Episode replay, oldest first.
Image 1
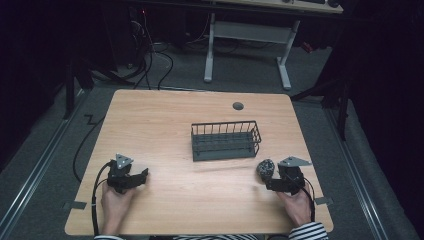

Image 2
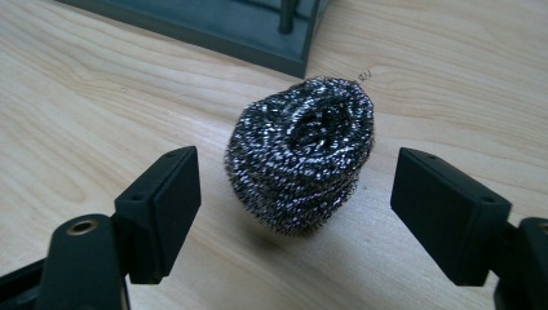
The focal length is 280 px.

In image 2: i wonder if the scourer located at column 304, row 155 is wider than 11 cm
no
